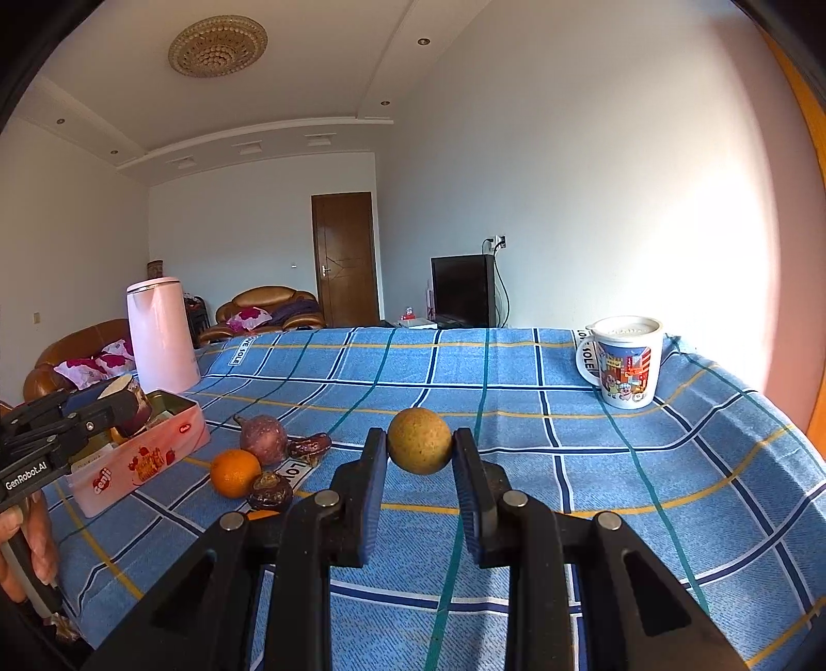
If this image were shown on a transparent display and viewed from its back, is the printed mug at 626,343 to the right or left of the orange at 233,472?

Left

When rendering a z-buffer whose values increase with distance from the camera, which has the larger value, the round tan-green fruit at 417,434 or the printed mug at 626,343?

The printed mug

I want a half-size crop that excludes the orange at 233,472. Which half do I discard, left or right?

Left

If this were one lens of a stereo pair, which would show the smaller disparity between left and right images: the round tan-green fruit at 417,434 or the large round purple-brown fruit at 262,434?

The large round purple-brown fruit

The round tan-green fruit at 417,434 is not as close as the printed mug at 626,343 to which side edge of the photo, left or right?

Right

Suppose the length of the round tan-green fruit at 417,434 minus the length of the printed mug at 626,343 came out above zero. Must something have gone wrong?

Yes

